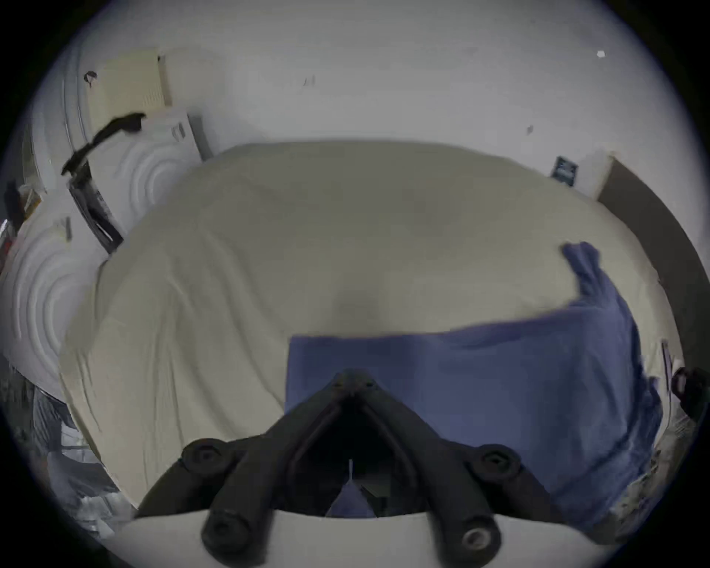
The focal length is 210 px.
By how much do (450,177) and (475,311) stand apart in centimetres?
36.2

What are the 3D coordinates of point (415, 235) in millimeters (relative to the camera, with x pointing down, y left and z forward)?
(-68, -82, 276)

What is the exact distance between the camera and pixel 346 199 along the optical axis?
1.119 feet

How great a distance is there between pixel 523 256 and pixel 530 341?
0.487 ft

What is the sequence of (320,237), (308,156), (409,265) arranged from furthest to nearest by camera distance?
(308,156) > (320,237) > (409,265)

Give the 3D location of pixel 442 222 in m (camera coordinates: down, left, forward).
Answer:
(-0.096, -0.134, 0.297)

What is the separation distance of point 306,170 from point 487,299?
0.454 meters

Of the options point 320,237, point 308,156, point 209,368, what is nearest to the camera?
point 209,368

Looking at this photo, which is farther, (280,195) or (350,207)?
(280,195)

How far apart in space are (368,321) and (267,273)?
137 mm

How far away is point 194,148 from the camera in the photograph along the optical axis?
0.660 m

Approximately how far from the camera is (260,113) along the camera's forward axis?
67.8 cm

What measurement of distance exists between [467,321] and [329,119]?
923 millimetres

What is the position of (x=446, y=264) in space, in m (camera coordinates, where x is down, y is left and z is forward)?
(-0.025, -0.111, 0.242)

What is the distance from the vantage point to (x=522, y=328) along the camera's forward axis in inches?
7.17

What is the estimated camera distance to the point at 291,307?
0.212 meters

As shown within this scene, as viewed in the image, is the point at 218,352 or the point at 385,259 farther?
the point at 385,259

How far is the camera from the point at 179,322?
201mm

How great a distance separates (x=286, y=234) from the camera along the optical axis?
285mm

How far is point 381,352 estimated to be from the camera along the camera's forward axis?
0.588 ft

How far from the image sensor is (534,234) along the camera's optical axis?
0.288m

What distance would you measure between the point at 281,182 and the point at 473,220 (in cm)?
38.8

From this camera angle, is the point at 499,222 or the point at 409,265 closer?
the point at 409,265
